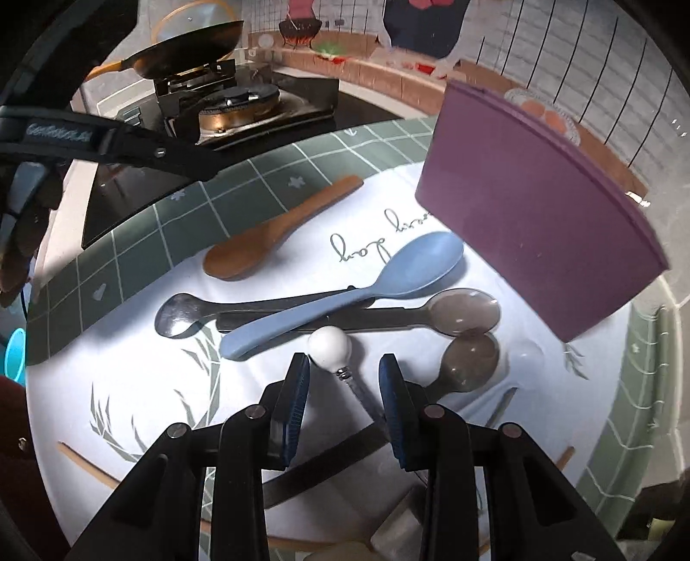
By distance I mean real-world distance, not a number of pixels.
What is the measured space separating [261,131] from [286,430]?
294mm

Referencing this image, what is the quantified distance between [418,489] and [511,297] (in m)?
0.14

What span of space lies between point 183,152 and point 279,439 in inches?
5.45

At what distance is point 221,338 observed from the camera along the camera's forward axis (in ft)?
0.44

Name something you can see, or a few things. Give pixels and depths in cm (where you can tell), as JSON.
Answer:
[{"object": "blue spoon", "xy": [345, 297], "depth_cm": 14.6}, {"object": "pan", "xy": [189, 43]}, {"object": "purple container", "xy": [539, 215], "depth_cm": 12.4}, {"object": "gas stove", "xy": [241, 108], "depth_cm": 24.1}, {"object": "wooden spoon", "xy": [276, 233], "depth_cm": 17.5}, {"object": "metal spoon", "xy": [176, 317], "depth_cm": 13.8}]

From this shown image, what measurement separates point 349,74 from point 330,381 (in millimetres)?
557

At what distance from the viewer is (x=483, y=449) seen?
6.3 cm

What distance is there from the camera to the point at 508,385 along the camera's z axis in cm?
13.1

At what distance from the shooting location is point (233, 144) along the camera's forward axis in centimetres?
23.6

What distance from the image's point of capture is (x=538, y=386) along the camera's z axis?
13.1 centimetres

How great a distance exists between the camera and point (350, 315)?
148mm

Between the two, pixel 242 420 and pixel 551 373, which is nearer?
pixel 242 420

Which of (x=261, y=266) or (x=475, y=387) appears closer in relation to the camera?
(x=475, y=387)

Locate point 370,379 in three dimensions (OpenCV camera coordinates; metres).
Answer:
(0.014, 0.044, 0.131)

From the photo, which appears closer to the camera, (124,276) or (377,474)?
(377,474)

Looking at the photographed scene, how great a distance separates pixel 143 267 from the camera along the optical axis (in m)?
0.15

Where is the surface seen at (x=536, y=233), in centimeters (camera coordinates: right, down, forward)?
(12.1, -3.8, 13.1)

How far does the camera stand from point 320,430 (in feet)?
0.38
